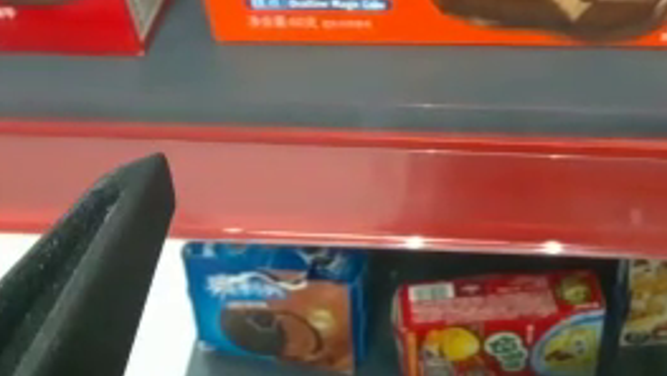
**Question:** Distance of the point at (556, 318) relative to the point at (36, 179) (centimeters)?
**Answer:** 35.8 cm.

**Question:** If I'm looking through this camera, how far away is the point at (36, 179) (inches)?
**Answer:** 11.5 in.

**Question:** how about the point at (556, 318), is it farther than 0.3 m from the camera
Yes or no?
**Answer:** Yes.

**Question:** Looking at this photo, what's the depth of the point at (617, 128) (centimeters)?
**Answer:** 26.1 cm.

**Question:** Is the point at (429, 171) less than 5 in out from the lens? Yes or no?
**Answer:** No.

